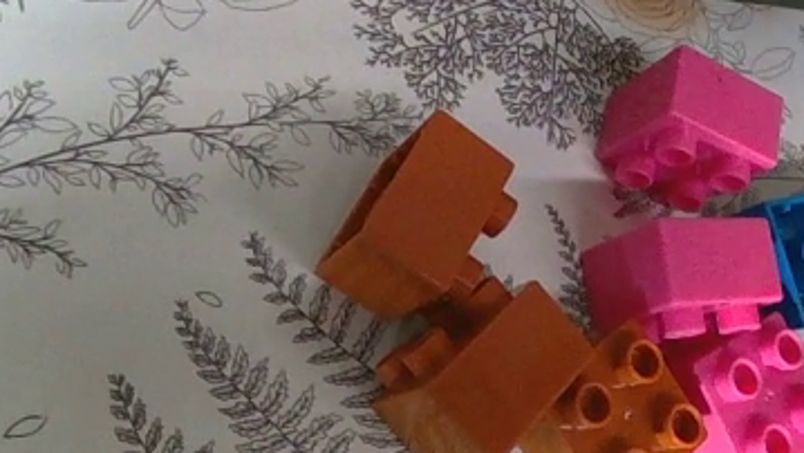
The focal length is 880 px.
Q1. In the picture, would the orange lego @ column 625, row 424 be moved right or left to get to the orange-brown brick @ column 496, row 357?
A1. Left

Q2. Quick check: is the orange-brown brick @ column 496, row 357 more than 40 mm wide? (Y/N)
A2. N

